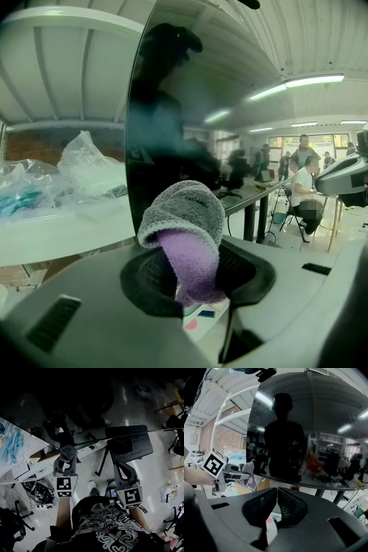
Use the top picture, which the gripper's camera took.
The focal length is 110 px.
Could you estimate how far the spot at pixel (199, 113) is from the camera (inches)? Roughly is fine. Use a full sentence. Relative to the camera, the spot at pixel (199, 113) sits at a depth of 5 inches.
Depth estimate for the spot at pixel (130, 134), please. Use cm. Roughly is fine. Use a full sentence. The estimated depth of the spot at pixel (130, 134) from the camera is 8 centimetres.
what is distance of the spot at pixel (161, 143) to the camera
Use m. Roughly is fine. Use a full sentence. The spot at pixel (161, 143) sits 0.10 metres from the camera.
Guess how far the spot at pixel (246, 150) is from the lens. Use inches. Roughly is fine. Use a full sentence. From the viewpoint of this photo, the spot at pixel (246, 150) is 7 inches away.
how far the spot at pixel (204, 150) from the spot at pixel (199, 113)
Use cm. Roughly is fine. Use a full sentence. The direct distance between the spot at pixel (204, 150) and the spot at pixel (199, 113) works out to 5 centimetres.
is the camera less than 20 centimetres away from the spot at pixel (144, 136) Yes
